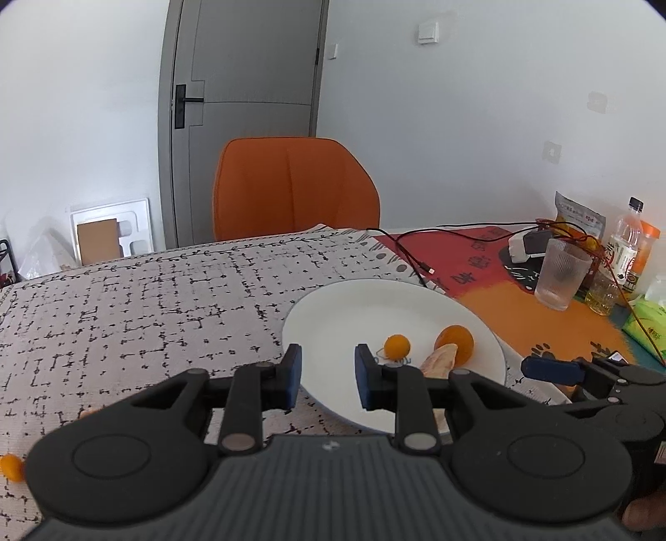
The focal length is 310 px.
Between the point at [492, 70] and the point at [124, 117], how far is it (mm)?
1575
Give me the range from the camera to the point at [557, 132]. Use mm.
572
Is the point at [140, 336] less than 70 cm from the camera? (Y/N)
Y.
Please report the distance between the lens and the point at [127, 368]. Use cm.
23.1
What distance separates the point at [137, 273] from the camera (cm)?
38.2
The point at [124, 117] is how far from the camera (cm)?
112.2
